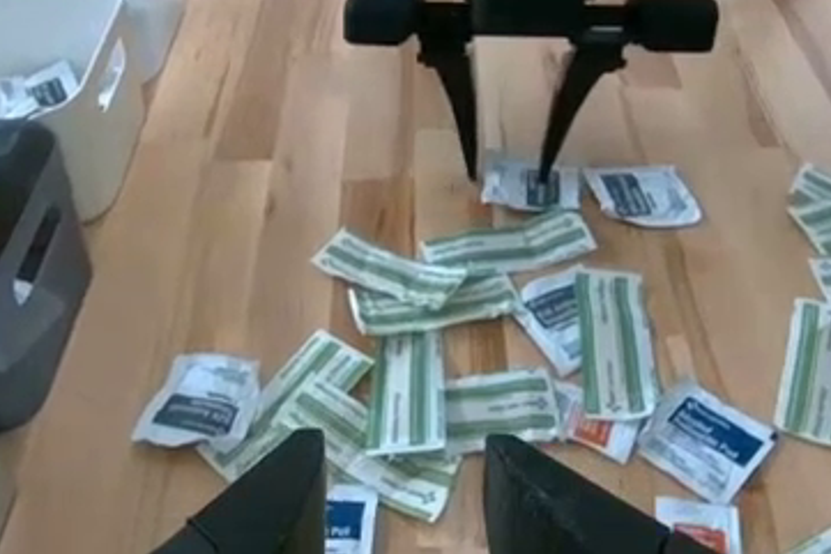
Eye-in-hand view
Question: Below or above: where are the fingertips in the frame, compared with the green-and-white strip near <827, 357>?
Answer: In the frame, the fingertips are below the green-and-white strip near <827, 357>.

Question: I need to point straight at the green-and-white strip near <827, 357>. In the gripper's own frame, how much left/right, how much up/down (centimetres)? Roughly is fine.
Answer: Move the gripper 22 cm right and 7 cm down.

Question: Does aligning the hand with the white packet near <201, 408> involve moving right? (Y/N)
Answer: N.

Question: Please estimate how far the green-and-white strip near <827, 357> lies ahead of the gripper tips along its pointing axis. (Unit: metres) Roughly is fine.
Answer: Close to 0.23 m.

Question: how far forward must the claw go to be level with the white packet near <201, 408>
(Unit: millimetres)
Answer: 219 mm along the approach axis.

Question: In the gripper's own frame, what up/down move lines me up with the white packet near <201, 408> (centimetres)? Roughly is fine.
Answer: For the arm to point straight at the white packet near <201, 408>, its up/down shift in gripper coordinates is 9 cm down.

